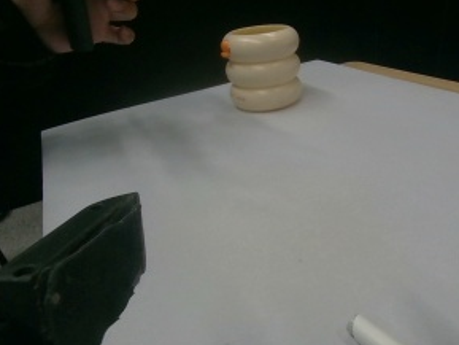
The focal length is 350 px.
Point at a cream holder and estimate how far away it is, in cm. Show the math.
Position in the image: (258, 48)
Opposite edges: (225, 70), (298, 65)
Size in the image = √((298 − 225)² + (70 − 65)²) = 73 px
True size ≈ 9.7 cm
Depth = focal length × true size / size in the image = 350 × 9.7 / 73 = 46.5 cm
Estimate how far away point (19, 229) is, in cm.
129.2
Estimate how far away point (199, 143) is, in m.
0.41
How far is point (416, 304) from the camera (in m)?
0.19
